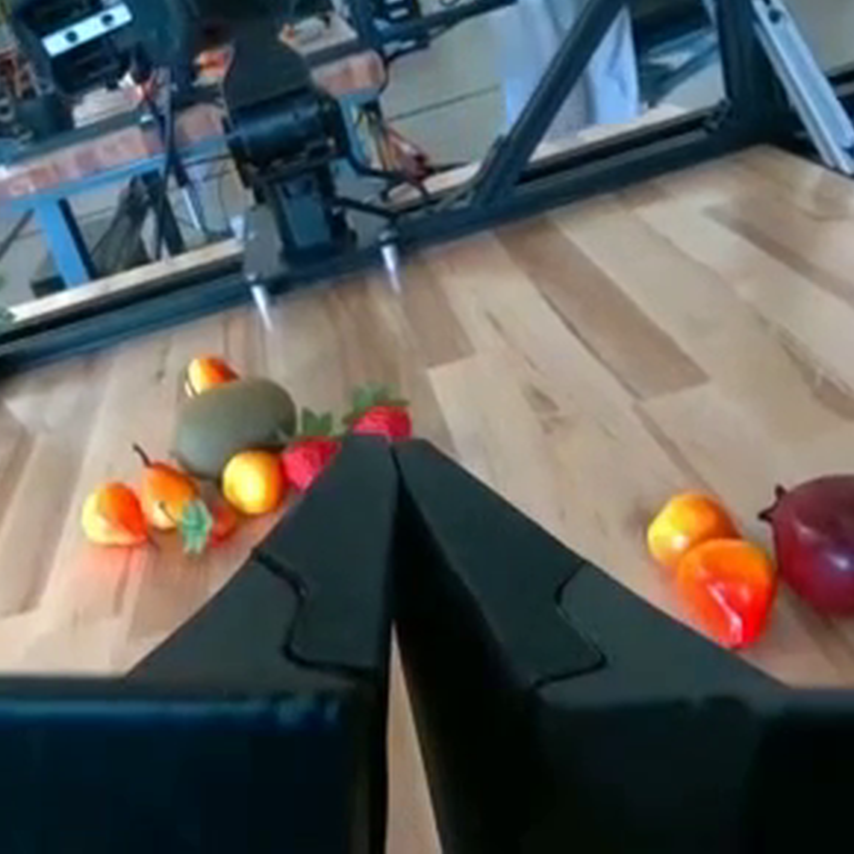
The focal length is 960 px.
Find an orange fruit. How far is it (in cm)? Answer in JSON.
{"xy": [690, 519], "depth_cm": 36.0}
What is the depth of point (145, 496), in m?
0.509
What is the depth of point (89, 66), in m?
0.490
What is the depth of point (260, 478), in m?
0.491
